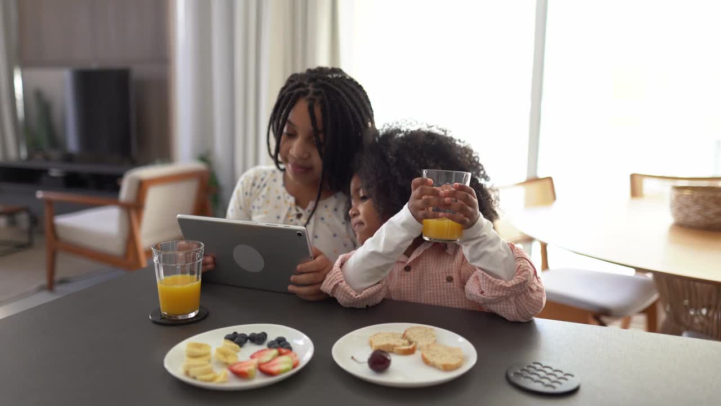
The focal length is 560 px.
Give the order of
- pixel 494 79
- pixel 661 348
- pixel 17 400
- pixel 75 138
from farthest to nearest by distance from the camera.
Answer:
pixel 75 138 → pixel 494 79 → pixel 661 348 → pixel 17 400

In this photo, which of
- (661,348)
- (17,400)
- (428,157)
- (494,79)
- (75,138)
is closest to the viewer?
(17,400)

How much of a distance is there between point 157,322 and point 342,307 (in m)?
0.35

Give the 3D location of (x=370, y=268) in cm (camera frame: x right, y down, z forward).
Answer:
(2, 13, 114)

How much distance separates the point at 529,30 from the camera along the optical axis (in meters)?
3.38

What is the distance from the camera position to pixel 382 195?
139 cm

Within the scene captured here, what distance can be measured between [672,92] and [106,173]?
394cm

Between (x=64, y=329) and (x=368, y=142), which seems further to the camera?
(x=368, y=142)

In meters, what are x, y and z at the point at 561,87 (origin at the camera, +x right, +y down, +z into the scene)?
(1.21, -0.70, 3.39)

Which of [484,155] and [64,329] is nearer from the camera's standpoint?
[64,329]

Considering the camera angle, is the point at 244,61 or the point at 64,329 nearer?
the point at 64,329

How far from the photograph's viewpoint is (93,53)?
470 cm

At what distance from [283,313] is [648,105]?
2898 mm

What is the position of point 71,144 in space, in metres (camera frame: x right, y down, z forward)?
(-2.39, -0.49, 4.66)

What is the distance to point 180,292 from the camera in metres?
1.03

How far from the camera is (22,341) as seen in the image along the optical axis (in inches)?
37.2

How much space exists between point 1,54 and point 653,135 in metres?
5.33

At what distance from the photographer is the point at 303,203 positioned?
1.81m

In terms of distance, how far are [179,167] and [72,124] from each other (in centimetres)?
178

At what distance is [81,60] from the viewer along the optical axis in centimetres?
478

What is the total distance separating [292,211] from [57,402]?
1072 millimetres

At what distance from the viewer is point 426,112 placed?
357 cm

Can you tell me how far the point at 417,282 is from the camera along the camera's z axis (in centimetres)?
133
